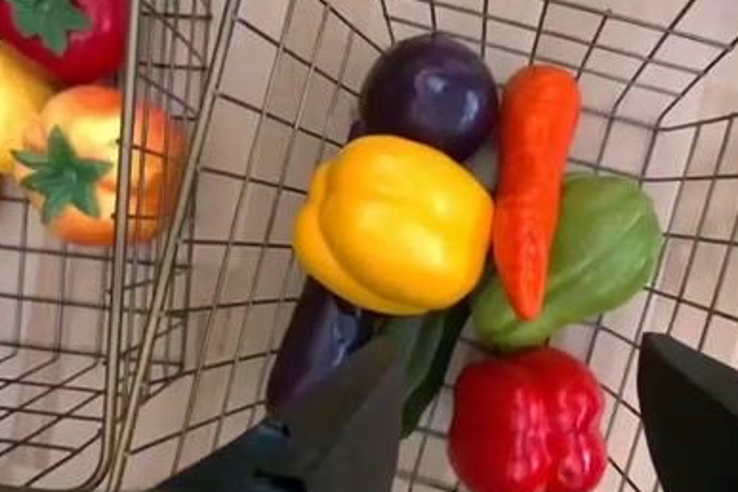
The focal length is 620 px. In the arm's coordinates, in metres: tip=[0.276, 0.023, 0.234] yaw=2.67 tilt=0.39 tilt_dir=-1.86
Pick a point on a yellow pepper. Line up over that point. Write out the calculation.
Yellow pepper: pixel (397, 220)
Spot straight below the gripper: (509, 322)
Error right in the picture ≈ -0.045 m
Error up in the picture ≈ 0.044 m
Picture right, in the arm's axes = (cos(yaw), sin(yaw)) = (cos(2.67), sin(2.67)) = (-0.891, 0.454)
Picture up, in the arm's axes = (-sin(yaw), cos(yaw)) = (-0.454, -0.891)
Move = error right × picture right + error up × picture up = -0.045 × (-0.891, 0.454) + 0.044 × (-0.454, -0.891) = (0.020, -0.060) m
New position = tip + move = (0.276, 0.023) + (0.020, -0.060) = (0.296, -0.037) m
Distance to move = √(0.020² + (-0.060)²) = 0.063 m
Lined up to begin with (within 0.02 m)? 0.063 ≥ 0.02, so no
